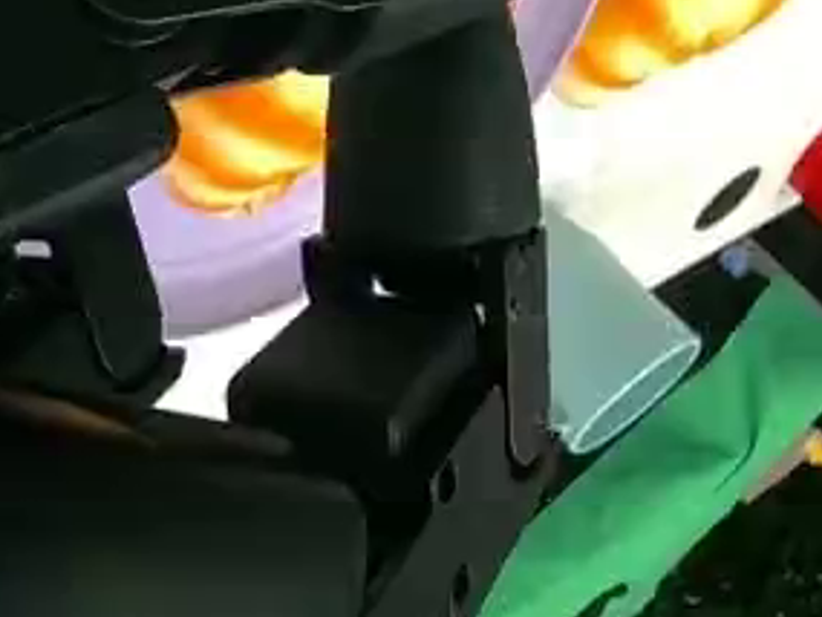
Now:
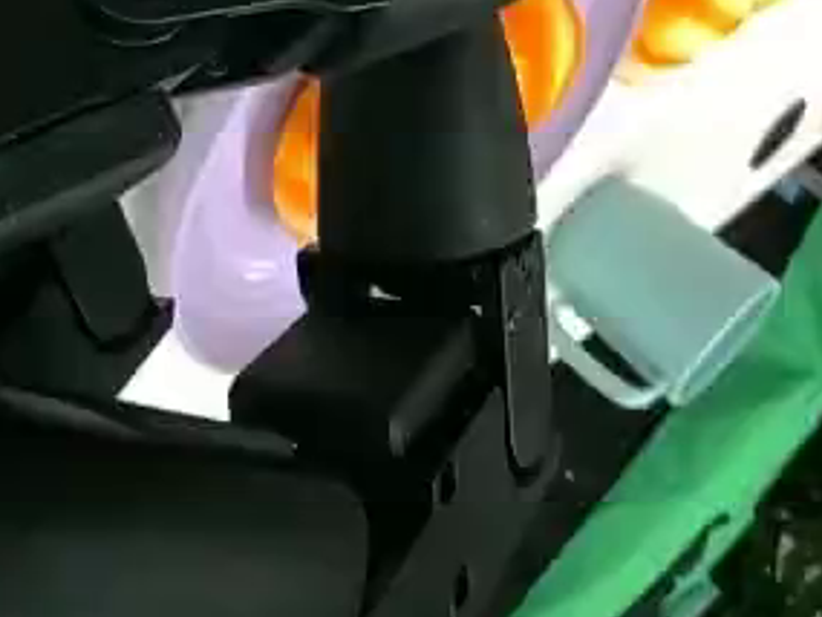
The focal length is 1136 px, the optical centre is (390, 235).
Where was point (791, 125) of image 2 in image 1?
[742, 192]
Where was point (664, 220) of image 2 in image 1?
[596, 262]
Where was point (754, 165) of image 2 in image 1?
[699, 227]
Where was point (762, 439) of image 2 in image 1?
[672, 514]
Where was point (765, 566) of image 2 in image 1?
out of view
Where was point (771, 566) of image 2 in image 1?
out of view
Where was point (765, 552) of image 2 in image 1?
out of view
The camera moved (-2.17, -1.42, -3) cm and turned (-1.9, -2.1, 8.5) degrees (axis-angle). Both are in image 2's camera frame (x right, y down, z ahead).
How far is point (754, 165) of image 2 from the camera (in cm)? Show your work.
Same point in image 1: (699, 227)
Lens distortion: small
Corrected for the turn = (699, 227) rotated by (1.9, 2.1, -8.5) degrees = (737, 140)
Parallax in y = 140 − 165 = -25 px
Pixels from centre = 140 − 235 = -95 px
Depth = (focal length × move down − pixels from centre × move ahead) / parallax = (1136 × (-1.42) − (-95) × (-3)) / (-25) = (-1613.12 − 285) / (-25) = -1898.12 / (-25) = 75.9 cm
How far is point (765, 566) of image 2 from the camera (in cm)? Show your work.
Same point in image 1: out of view, so can't triangulate
Estimated depth ≈ 374.7 cm
